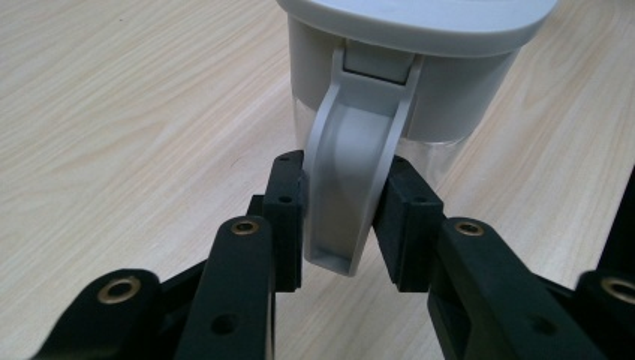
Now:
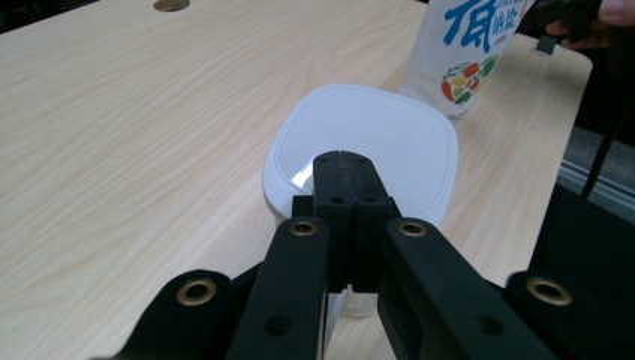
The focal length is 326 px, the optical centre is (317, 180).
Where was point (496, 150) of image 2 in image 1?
[586, 45]
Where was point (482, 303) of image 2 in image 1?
on the gripper
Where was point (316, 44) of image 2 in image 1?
out of view
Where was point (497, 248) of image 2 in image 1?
[591, 148]
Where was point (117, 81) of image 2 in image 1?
out of view
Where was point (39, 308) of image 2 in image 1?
[63, 191]
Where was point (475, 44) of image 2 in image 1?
out of view
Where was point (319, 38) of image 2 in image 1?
out of view
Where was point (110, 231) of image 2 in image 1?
[134, 120]
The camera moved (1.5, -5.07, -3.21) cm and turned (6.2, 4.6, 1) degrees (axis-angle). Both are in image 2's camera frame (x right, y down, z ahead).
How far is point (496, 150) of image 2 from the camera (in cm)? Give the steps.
In image 1: (586, 45)
Lens distortion: small
With the camera's turn undone = (586, 45) rotated by (-6.2, -4.6, -1) degrees = (534, 87)
Disparity in y = 87 - 150 = -63 px
Pixels from centre = 87 - 180 = -93 px
Depth = (focal length * move down - pixels from centre * move ahead) / disparity = (326 * (-5.07) - (-93) * (-3.21)) / (-63) = (-1652.82 - 298.53) / (-63) = -1951.35 / (-63) = 31.0 cm
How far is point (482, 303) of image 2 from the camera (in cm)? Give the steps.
In image 1: it moves with the camera, so can't triangulate
Depth by eye ~ 5.3 cm
